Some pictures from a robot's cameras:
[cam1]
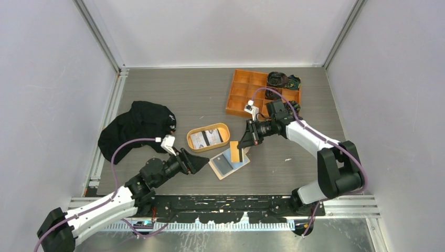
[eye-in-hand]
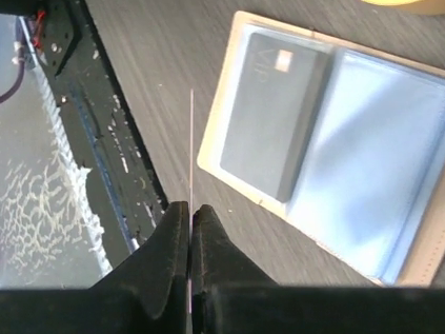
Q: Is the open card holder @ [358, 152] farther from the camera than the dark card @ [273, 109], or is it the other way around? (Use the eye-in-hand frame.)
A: the dark card
